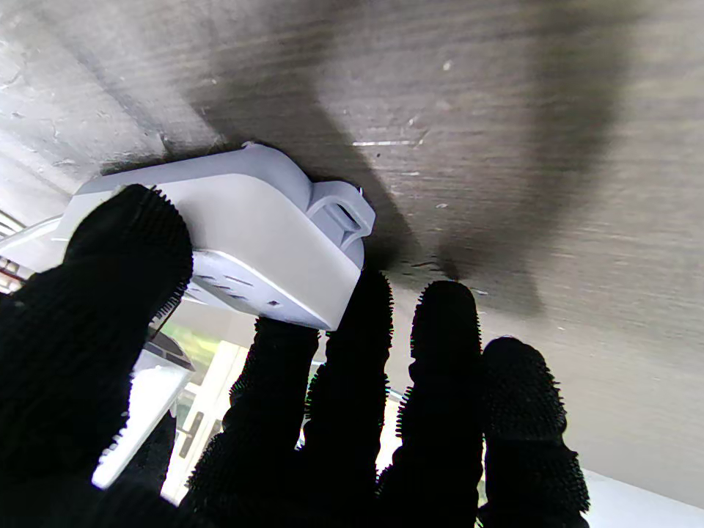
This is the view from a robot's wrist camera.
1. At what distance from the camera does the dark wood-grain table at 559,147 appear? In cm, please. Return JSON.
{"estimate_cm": 6.4}
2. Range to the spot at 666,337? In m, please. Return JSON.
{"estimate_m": 0.105}
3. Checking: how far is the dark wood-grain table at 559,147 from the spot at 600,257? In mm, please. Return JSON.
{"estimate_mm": 33}
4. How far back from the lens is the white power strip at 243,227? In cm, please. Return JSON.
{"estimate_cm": 8.5}
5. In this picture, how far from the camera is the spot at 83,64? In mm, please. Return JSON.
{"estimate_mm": 86}
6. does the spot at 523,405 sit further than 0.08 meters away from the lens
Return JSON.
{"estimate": true}
